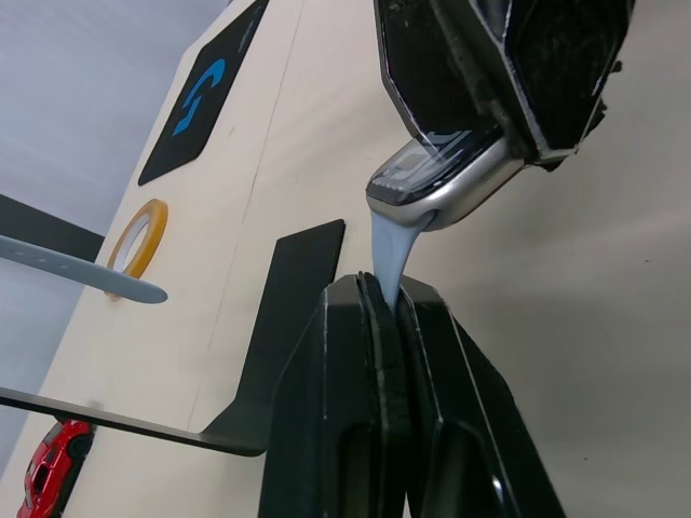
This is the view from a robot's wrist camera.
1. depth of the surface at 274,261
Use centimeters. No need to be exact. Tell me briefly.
Seen from the camera, the surface at 274,261 lies at a depth of 28 cm.
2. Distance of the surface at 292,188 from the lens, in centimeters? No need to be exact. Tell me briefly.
The camera is separated from the surface at 292,188 by 30 cm.
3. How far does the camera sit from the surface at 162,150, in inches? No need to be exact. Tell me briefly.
The z-distance from the camera to the surface at 162,150 is 28 in.
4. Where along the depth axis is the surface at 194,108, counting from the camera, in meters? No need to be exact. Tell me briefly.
The surface at 194,108 is at a depth of 0.60 m.
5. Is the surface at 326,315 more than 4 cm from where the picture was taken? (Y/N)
Y
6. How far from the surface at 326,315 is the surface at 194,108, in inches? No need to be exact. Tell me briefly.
The estimated distance from the surface at 326,315 to the surface at 194,108 is 24 in.
